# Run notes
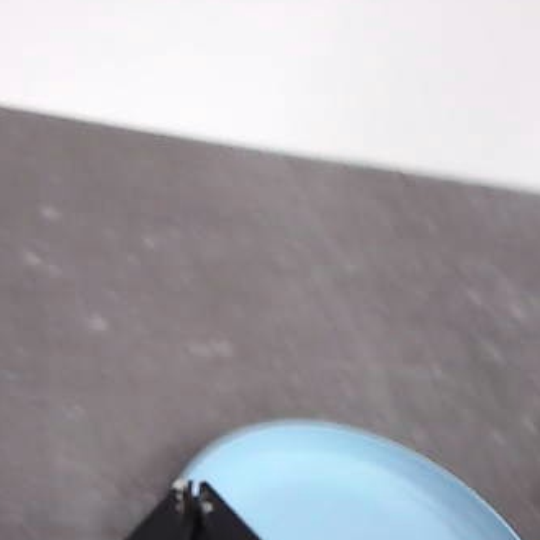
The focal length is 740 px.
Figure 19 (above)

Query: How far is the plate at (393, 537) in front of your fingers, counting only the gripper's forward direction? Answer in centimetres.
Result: 23 cm
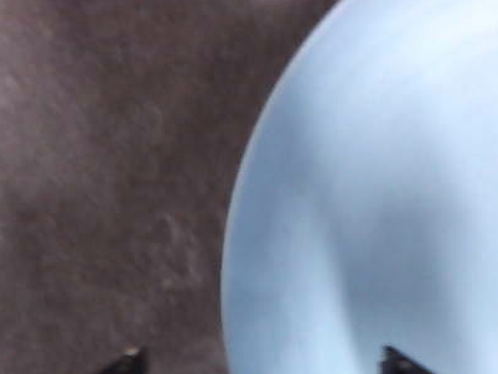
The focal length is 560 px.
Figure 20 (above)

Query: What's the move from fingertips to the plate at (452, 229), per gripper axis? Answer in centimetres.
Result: 5 cm right, 2 cm up and 4 cm forward
